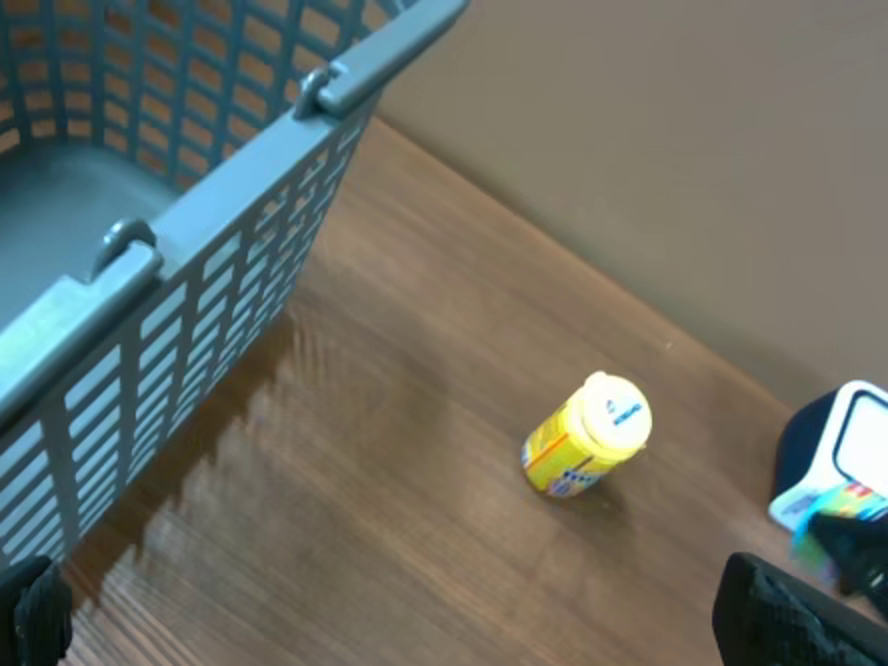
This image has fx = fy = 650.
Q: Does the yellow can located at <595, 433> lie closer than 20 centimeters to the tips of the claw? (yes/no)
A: no
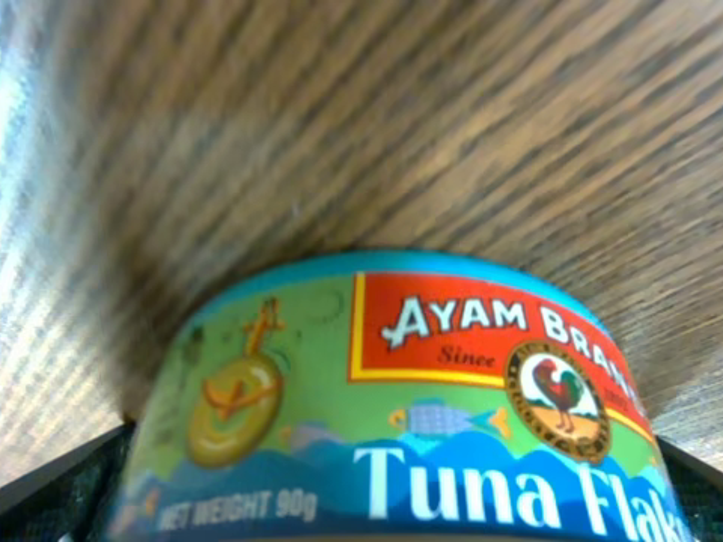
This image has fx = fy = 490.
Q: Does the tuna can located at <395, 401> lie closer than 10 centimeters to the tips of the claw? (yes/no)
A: yes
